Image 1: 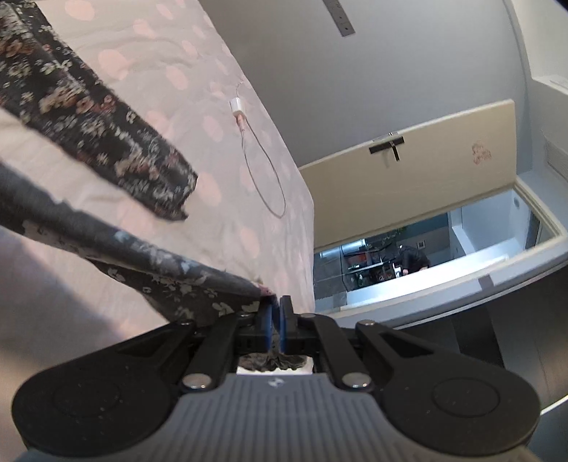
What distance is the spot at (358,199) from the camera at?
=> 1.96 meters.
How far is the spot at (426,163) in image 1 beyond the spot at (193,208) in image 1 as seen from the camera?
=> 1.30 meters.
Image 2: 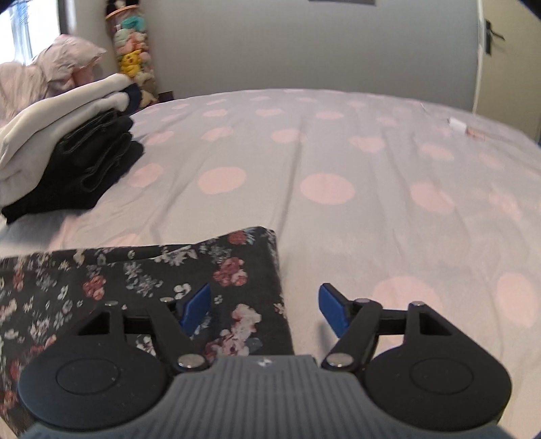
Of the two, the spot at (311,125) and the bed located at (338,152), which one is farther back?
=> The spot at (311,125).
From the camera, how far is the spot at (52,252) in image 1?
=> 0.19 meters.
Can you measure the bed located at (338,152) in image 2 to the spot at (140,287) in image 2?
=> 0.34 meters.
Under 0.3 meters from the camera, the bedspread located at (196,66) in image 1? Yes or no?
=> No.
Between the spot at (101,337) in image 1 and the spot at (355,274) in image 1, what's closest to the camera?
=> The spot at (101,337) in image 1.
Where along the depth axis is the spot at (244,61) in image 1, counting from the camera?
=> 1.46 meters.
